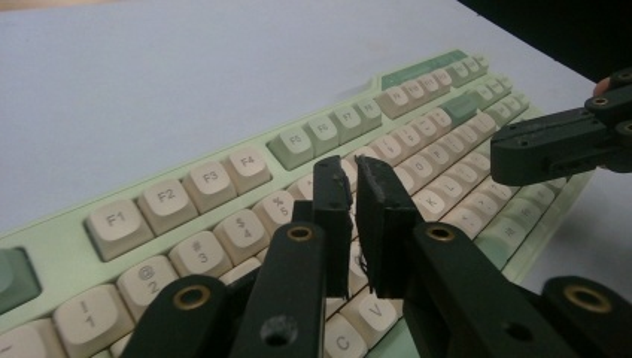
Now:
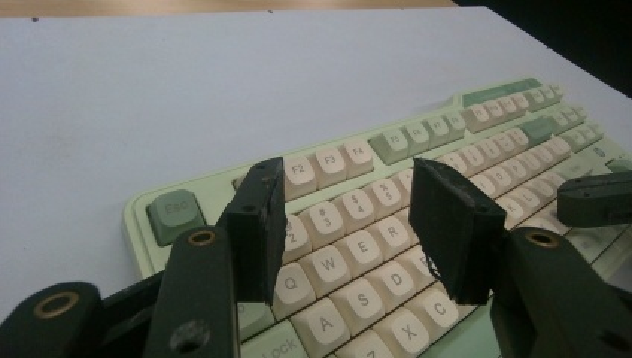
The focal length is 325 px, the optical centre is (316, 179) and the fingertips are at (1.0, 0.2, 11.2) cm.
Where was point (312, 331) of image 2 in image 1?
out of view
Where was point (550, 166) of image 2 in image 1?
[475, 146]
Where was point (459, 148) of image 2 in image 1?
[374, 139]
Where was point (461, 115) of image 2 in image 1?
[376, 101]
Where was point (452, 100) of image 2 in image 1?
[370, 84]
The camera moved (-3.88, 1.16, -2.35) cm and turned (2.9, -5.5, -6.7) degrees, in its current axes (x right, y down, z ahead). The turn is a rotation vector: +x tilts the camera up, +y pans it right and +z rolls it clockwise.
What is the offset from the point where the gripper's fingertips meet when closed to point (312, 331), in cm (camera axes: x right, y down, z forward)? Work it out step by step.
Same point in image 1: out of view, so can't triangulate
Estimated depth ≈ 11.7 cm
Right of the camera = (x - centre x) * depth / focal length = (312 - 316) * 11.7 / 325 = -0.1 cm
Down from the camera = (y - centre y) * depth / focal length = (331 - 179) * 11.7 / 325 = 5.5 cm
Offset = (right, down, depth) - fingertips = (-0.1, 5.5, 11.7) - (1.0, 0.2, 11.2) = (-1.1, 5.3, 0.5) cm
Between the fingers? no
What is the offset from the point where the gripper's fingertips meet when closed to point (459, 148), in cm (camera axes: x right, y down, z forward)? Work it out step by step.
Same point in image 1: (374, 139)
Lens distortion: small
Without the rotation = (374, 139) rotated by (-2.9, 5.5, 6.7) degrees = (410, 164)
Parallax in x = 410 - 459 = -49 px
Pixels from centre = 410 - 316 = 94 px
Depth = (focal length * move right - pixels from centre * move ahead) / parallax = (325 * (-3.88) - 94 * (-2.35)) / (-49) = (-1261 - (-220.9)) / (-49) = -1040.1 / (-49) = 21.2 cm
Right of the camera = (x - centre x) * depth / focal length = (459 - 316) * 21.2 / 325 = 9.3 cm
Down from the camera = (y - centre y) * depth / focal length = (148 - 179) * 21.2 / 325 = -2.0 cm
Offset = (right, down, depth) - fingertips = (9.3, -2.0, 21.2) - (1.0, 0.2, 11.2) = (8.3, -2.2, 10.0) cm
Between the fingers? no
